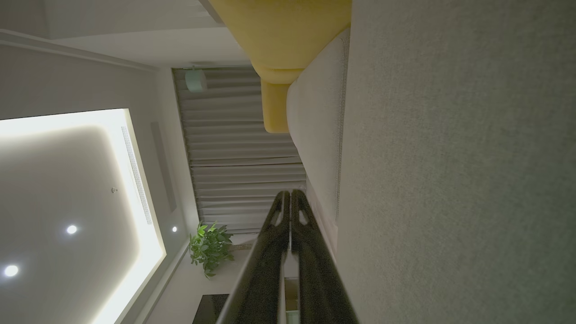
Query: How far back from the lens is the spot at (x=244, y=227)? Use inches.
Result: 171.8 inches
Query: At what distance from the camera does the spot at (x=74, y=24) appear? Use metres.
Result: 1.474 metres
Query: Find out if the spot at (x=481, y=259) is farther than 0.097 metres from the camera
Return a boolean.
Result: true
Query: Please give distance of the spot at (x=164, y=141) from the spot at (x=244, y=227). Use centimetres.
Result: 208.7 centimetres
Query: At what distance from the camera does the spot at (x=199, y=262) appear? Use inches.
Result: 138.5 inches
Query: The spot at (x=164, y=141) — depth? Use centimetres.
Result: 362.7 centimetres
